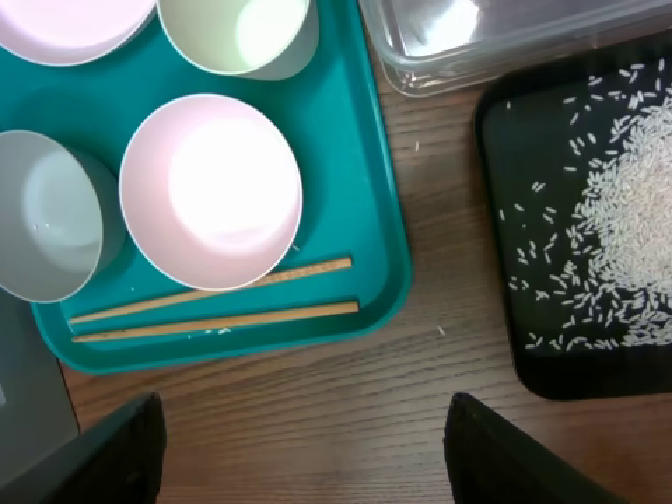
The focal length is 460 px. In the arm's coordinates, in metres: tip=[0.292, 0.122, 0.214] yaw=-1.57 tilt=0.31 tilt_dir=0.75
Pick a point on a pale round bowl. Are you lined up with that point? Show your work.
Pale round bowl: pixel (212, 193)
Going straight down, the gripper lands at: (373, 236)
Gap right in the image ≈ -0.113 m
Gap up in the image ≈ 0.026 m
Image right, in the arm's axes = (cos(yaw), sin(yaw)) = (cos(-1.57), sin(-1.57)) = (0.001, -1.000)
Image up, in the arm's axes = (-sin(yaw), cos(yaw)) = (1.000, 0.001)
Move = gap right × image right + gap up × image up = -0.113 × (0.001, -1.000) + 0.026 × (1.000, 0.001) = (0.026, 0.113) m
Goal = tip + move = (0.292, 0.122) + (0.026, 0.113) = (0.318, 0.235) m
Distance to move = √(0.026² + 0.113²) = 0.116 m
Lined up (within 0.02 m)? 0.116 ≥ 0.02, so no
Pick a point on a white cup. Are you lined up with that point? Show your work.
White cup: pixel (248, 39)
Going straight down, the gripper lands at: (373, 236)
Gap right in the image ≈ -0.086 m
Gap up in the image ≈ 0.127 m
Image right, in the arm's axes = (cos(yaw), sin(yaw)) = (cos(-1.57), sin(-1.57)) = (0.001, -1.000)
Image up, in the arm's axes = (-sin(yaw), cos(yaw)) = (1.000, 0.001)
Move = gap right × image right + gap up × image up = -0.086 × (0.001, -1.000) + 0.127 × (1.000, 0.001) = (0.127, 0.086) m
Goal = tip + move = (0.292, 0.122) + (0.127, 0.086) = (0.419, 0.208) m
Distance to move = √(0.127² + 0.086²) = 0.153 m
Lined up (within 0.02 m)? 0.153 ≥ 0.02, so no
